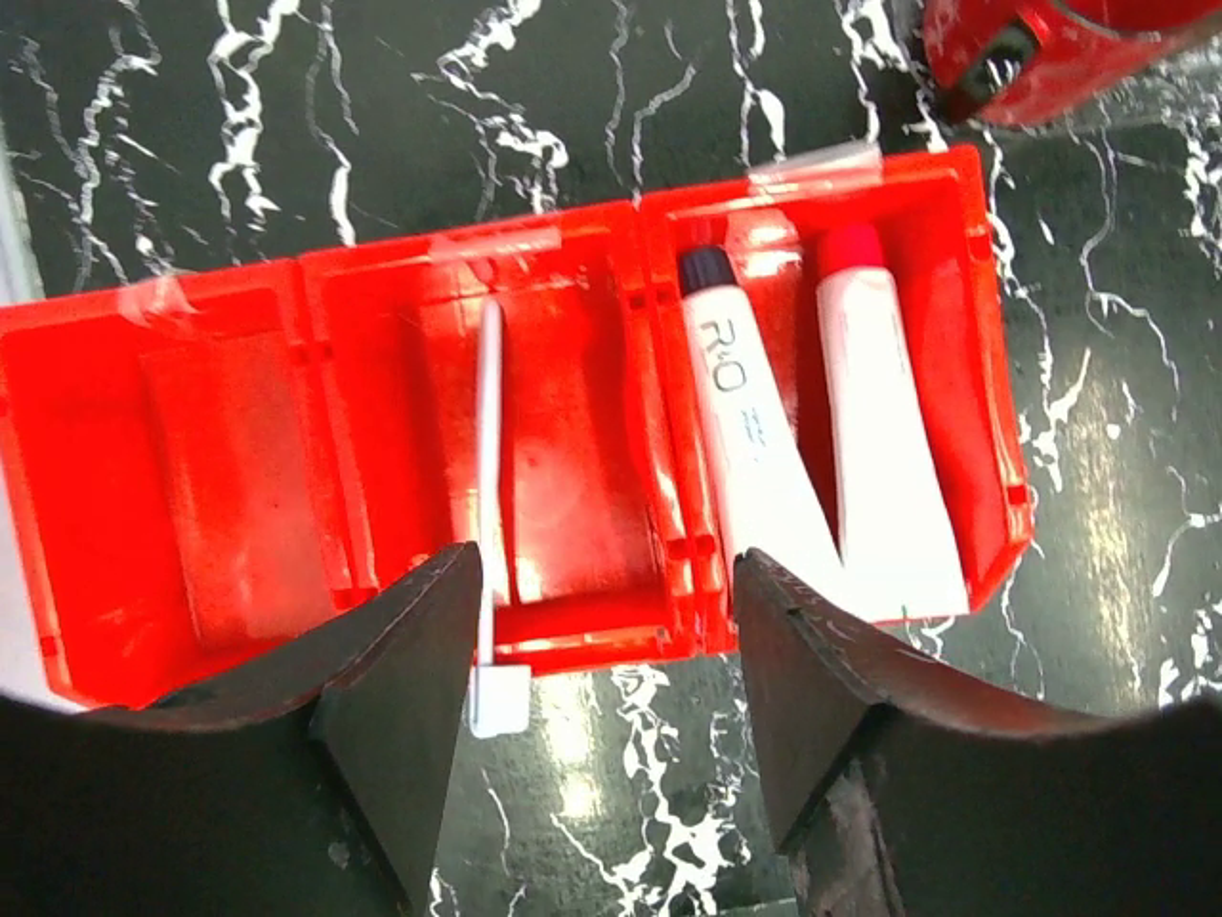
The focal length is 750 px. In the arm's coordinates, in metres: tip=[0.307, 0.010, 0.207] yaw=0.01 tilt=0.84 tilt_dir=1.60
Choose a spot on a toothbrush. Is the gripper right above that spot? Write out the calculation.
Toothbrush: at (485, 430)
Going straight down, the gripper lands at: (616, 496)
Error right in the image ~ -0.055 m
Error up in the image ~ 0.030 m
Image right, in the arm's axes = (cos(yaw), sin(yaw)) = (cos(0.01), sin(0.01)) = (1.000, 0.010)
Image up, in the arm's axes = (-sin(yaw), cos(yaw)) = (-0.010, 1.000)
Move = error right * image right + error up * image up = -0.055 * (1.000, 0.010) + 0.030 * (-0.010, 1.000) = (-0.055, 0.029) m
New position = tip + move = (0.307, 0.010) + (-0.055, 0.029) = (0.252, 0.039) m
Length of the move = sqrt((-0.055)**2 + 0.029**2) = 0.062 m
Lined up (within 0.02 m)? 0.062 >= 0.02, so no
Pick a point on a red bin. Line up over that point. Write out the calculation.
Red bin: at (210, 480)
Going straight down, the gripper lands at: (616, 496)
Error right in the image ~ -0.187 m
Error up in the image ~ 0.006 m
Image right, in the arm's axes = (cos(yaw), sin(yaw)) = (cos(0.01), sin(0.01)) = (1.000, 0.010)
Image up, in the arm's axes = (-sin(yaw), cos(yaw)) = (-0.010, 1.000)
Move = error right * image right + error up * image up = -0.187 * (1.000, 0.010) + 0.006 * (-0.010, 1.000) = (-0.187, 0.004) m
New position = tip + move = (0.307, 0.010) + (-0.187, 0.004) = (0.120, 0.014) m
Length of the move = sqrt((-0.187)**2 + 0.004**2) = 0.187 m
Lined up already (within 0.02 m)? 0.187 >= 0.02, so no
